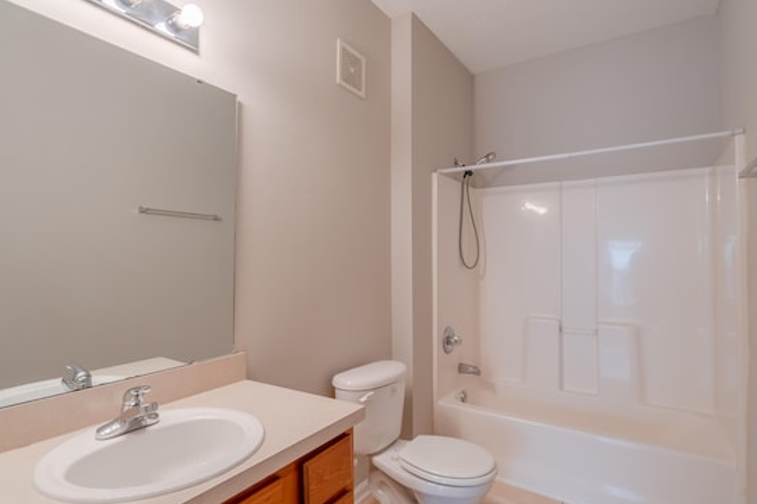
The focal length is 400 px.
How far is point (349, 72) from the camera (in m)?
1.989
